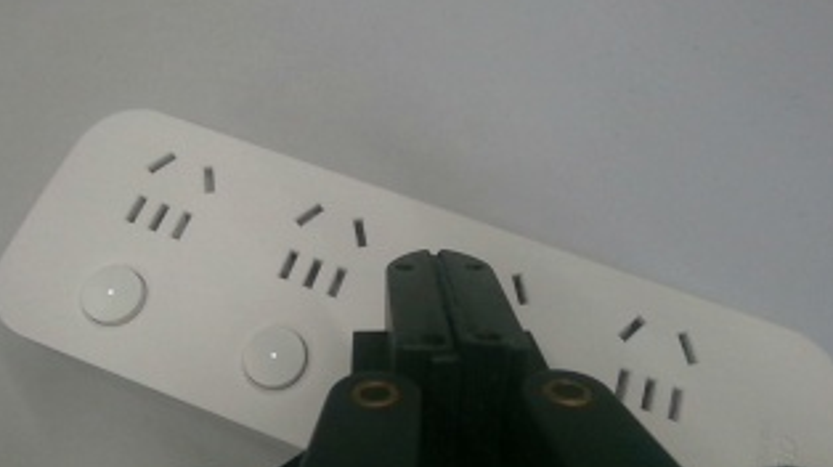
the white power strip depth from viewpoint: 143 mm
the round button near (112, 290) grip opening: 14 mm
